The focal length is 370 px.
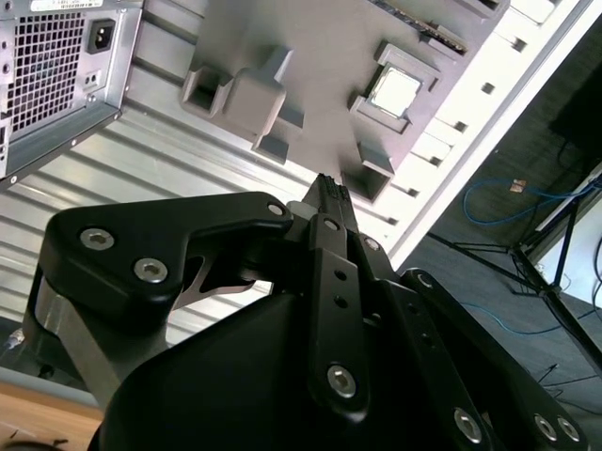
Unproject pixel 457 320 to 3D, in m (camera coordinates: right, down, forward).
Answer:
(0.045, 0.028, 0.105)

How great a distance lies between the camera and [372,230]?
16.71 inches

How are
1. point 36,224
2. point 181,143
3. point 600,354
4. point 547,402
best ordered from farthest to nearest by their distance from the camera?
point 600,354
point 36,224
point 181,143
point 547,402

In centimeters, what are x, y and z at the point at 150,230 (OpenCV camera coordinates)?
(-3.4, 0.2, 8.3)

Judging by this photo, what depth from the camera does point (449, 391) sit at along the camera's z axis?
2.82 inches

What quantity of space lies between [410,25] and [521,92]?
0.410 ft

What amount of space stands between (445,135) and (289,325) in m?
0.335

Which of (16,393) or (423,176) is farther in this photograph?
(16,393)

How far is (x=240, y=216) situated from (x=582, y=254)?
1600 mm

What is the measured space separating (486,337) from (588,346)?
3.883ft

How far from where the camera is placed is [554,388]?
1.945 metres

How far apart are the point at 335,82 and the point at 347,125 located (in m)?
0.042

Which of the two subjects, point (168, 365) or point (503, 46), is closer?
point (168, 365)

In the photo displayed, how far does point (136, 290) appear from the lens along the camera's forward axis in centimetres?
6.8

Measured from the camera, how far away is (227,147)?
37.7 centimetres

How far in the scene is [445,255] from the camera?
1511 mm

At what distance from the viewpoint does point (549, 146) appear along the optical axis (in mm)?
1258

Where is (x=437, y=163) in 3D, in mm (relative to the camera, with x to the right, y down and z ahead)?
(141, -62, 380)

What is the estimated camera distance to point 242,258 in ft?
0.361

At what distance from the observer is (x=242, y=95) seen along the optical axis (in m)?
0.204

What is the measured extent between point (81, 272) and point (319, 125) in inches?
12.17

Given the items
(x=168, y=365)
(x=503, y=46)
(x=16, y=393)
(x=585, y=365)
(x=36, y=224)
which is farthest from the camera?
(x=585, y=365)

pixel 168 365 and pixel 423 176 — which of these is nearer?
pixel 168 365
